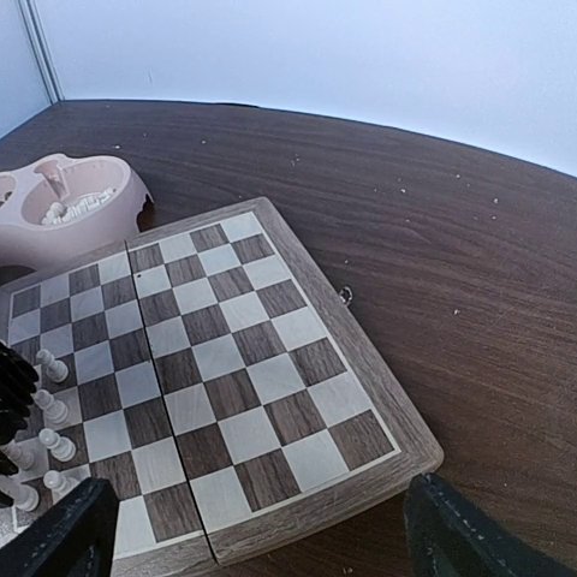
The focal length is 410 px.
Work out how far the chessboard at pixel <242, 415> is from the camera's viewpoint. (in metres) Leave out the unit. 0.242
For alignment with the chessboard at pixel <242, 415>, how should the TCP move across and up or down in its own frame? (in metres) 0.010 to the left, 0.083 down
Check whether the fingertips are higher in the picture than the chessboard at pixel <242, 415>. no
